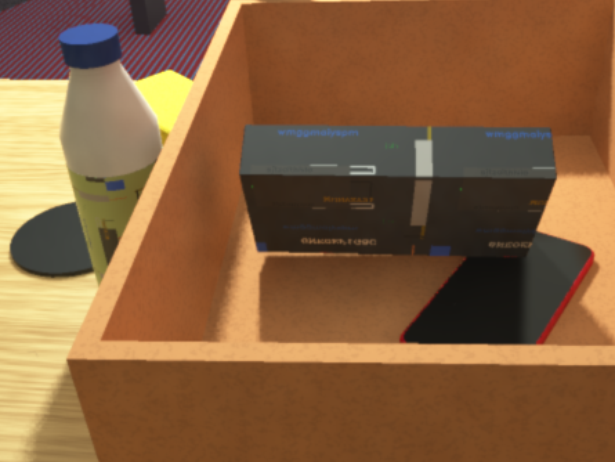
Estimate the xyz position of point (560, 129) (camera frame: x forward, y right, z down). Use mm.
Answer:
(641, 210, -84)

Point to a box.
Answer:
[397,188]

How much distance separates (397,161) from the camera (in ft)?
1.414

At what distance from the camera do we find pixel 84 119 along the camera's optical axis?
0.409 meters

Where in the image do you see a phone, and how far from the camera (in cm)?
[503, 296], 46.5 cm

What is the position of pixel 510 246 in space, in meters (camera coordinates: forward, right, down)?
(0.485, 0.128, 0.010)

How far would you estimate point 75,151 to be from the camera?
1.366 ft

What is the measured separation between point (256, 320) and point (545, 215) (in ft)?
0.738

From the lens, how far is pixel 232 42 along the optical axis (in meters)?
0.563

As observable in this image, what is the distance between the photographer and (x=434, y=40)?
60.6 centimetres

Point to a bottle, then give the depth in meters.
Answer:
[104, 137], 0.410 meters

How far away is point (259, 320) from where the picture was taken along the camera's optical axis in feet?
1.545

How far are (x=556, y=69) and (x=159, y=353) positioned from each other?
0.450m

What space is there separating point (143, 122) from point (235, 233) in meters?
0.147

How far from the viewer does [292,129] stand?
17.58 inches

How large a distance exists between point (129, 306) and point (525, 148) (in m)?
0.237

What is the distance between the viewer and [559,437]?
287 mm
